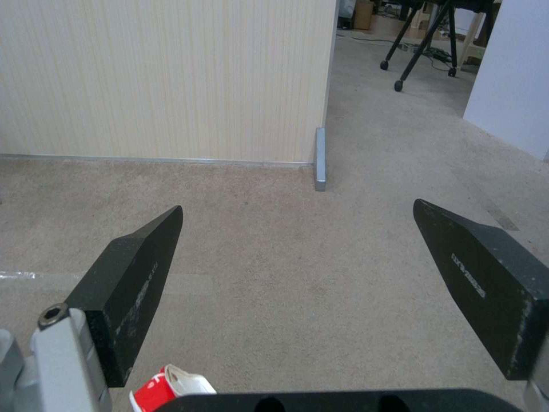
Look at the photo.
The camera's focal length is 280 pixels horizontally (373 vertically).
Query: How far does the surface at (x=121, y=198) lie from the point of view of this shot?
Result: 32.7 inches
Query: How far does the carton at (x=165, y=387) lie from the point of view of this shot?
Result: 18.0 inches
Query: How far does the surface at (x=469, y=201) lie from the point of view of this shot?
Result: 36.5 inches
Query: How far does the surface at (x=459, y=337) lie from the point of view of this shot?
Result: 22.2 inches
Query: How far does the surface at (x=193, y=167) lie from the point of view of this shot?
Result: 38.2 inches
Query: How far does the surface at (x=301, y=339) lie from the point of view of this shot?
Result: 21.9 inches
